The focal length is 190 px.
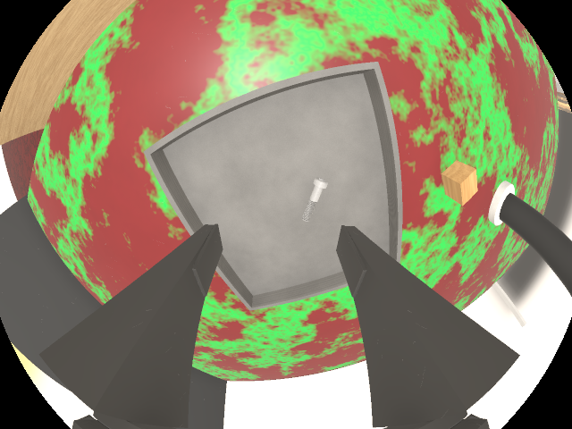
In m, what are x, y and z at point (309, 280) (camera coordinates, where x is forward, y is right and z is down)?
(0.233, 0.031, 0.085)

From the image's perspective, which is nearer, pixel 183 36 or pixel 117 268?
pixel 183 36

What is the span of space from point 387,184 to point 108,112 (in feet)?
1.014

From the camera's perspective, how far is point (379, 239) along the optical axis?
208 mm

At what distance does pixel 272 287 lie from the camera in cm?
23.6

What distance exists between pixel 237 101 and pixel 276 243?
0.143 m

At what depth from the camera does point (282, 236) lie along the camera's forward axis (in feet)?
0.646

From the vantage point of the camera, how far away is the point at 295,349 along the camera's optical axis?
36.0cm

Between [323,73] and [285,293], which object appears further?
[285,293]

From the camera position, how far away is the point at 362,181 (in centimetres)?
17.1

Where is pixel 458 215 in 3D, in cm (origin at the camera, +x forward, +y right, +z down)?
(20.4, 26.3, 0.2)

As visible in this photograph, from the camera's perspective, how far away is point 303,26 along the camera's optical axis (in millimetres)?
102

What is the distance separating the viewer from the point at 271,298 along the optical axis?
9.10 inches

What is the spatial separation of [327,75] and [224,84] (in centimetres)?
8.3

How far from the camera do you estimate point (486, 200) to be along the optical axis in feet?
0.639

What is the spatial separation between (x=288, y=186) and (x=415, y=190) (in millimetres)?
147
